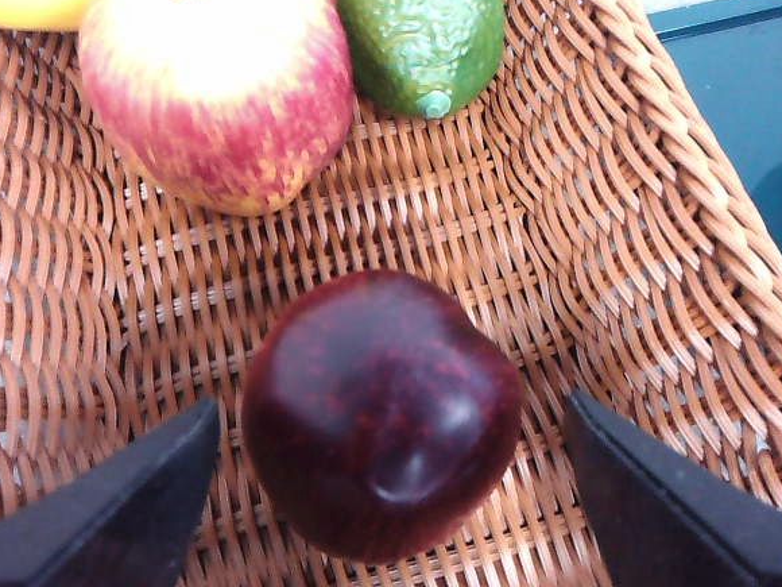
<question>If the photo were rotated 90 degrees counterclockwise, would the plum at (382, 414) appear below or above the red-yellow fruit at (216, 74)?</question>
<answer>above</answer>
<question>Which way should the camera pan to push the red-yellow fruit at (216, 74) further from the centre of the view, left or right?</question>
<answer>right</answer>
